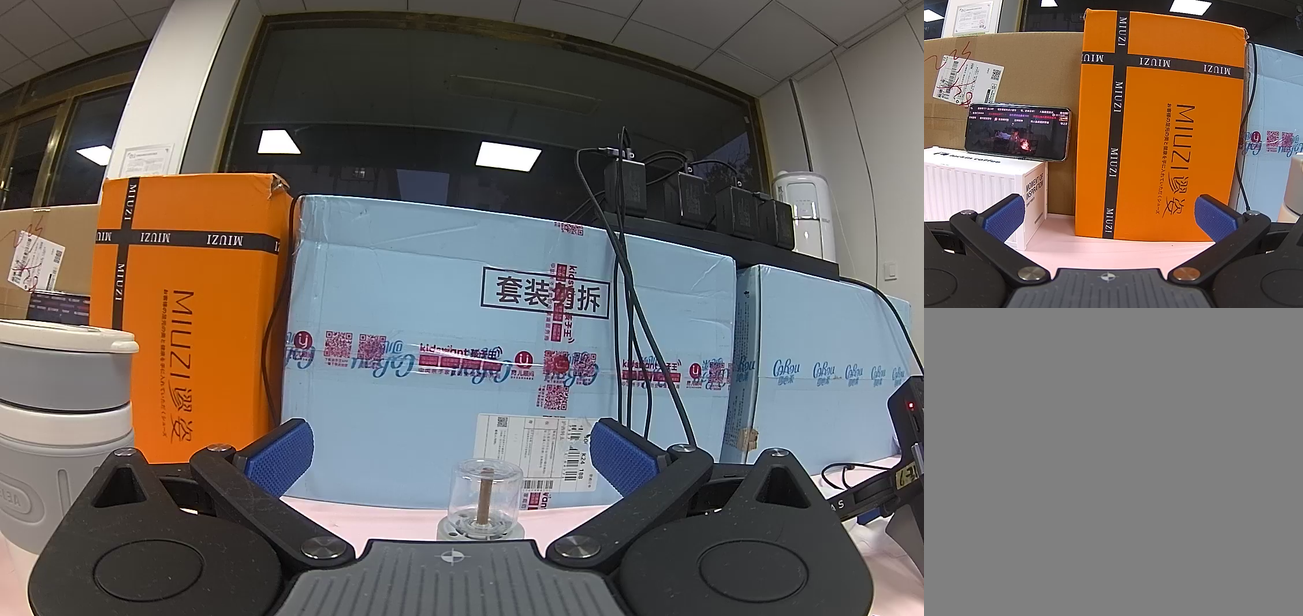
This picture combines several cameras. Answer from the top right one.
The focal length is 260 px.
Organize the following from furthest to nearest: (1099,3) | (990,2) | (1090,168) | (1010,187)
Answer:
(1099,3) → (990,2) → (1090,168) → (1010,187)

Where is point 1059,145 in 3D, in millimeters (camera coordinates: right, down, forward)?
(-74, -12, 362)

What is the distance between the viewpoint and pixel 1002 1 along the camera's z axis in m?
1.51

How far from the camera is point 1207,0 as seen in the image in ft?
9.65

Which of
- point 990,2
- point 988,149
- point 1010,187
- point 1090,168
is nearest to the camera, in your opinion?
point 1010,187

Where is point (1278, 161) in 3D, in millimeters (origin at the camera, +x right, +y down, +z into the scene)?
(246, 15, 342)

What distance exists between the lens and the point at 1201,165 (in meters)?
0.32

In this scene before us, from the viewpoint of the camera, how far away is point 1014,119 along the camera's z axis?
1.193ft

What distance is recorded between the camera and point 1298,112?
0.34m

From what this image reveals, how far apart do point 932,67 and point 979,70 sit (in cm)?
10.6

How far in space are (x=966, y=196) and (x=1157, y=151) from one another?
24.0 cm

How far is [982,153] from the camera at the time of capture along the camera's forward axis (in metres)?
0.36

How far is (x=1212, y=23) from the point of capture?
284 mm

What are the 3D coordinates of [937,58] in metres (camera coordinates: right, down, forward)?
(-0.313, -0.163, 0.370)

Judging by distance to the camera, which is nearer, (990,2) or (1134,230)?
(1134,230)

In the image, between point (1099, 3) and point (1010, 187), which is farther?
point (1099, 3)

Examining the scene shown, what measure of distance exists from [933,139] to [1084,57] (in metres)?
0.31

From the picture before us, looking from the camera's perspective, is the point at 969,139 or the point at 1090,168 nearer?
the point at 1090,168

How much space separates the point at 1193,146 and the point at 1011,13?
1.95m

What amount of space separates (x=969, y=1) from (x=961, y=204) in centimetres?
188.1

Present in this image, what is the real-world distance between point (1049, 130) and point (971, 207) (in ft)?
0.49

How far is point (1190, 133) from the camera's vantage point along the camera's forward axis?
31.4 centimetres

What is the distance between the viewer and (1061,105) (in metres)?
0.38
